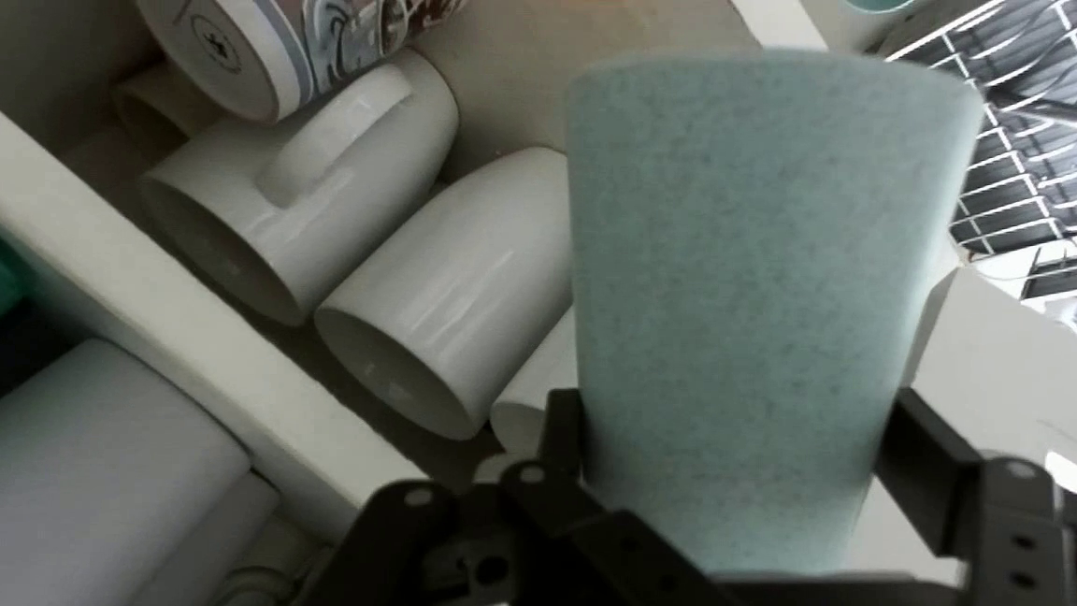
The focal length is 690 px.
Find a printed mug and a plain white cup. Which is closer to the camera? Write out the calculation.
Printed mug: at (267, 52), depth: about 24.7 cm
Plain white cup: at (280, 199), depth: about 30.1 cm
Compare the depths: 24.7 < 30.1
Closer to the camera: printed mug
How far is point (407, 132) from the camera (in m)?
0.355
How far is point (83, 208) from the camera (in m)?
0.169
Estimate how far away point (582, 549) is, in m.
0.093
